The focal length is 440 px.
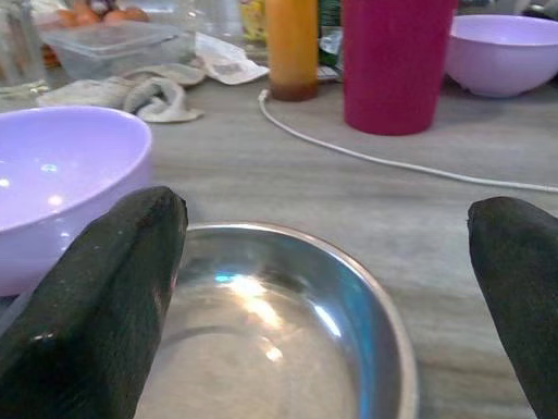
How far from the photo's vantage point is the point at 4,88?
508mm

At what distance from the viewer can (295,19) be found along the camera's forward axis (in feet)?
1.36

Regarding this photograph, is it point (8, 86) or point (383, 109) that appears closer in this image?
point (383, 109)

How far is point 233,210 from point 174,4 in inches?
19.36

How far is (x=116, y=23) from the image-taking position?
1.899 ft

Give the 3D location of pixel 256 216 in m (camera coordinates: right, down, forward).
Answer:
(-0.015, 0.004, 0.287)

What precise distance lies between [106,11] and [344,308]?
0.60 metres

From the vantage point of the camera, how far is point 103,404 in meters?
0.06

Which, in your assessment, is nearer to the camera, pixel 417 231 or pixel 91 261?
pixel 91 261

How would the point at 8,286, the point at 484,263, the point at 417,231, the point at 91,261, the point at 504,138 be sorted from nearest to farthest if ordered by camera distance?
1. the point at 91,261
2. the point at 484,263
3. the point at 8,286
4. the point at 417,231
5. the point at 504,138

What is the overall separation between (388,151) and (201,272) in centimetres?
20.2

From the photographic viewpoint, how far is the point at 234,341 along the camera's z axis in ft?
0.65

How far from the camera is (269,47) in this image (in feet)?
1.45

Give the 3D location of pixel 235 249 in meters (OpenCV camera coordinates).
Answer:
(-0.021, 0.019, 0.219)

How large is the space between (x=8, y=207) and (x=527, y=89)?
454 millimetres

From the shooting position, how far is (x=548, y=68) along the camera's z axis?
0.40 metres

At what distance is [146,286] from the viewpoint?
77mm

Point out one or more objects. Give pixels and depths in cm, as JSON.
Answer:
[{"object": "steel bowl", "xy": [268, 364], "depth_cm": 18.7}, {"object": "lilac bowl", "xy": [28, 189], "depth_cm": 27.6}]
